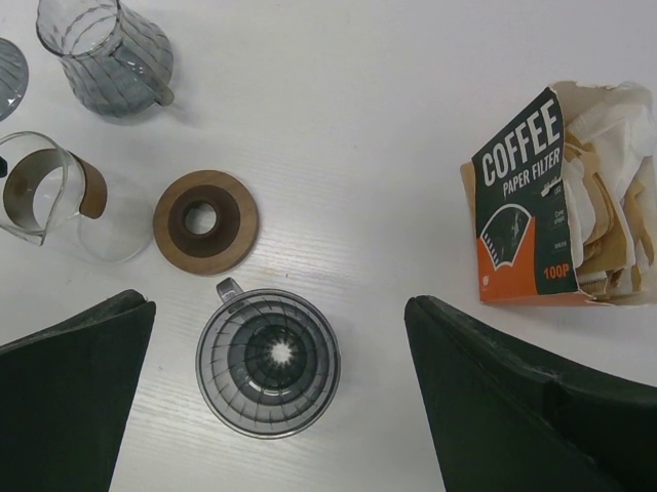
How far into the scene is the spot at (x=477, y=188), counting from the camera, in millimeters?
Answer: 406 mm
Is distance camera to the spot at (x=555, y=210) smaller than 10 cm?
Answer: nope
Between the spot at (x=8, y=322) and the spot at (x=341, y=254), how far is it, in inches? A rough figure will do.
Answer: 13 in
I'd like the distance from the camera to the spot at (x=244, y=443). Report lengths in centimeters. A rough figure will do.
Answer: 39 cm
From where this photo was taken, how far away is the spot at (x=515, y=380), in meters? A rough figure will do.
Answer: 0.08 m
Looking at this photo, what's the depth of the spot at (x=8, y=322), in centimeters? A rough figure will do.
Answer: 40 cm
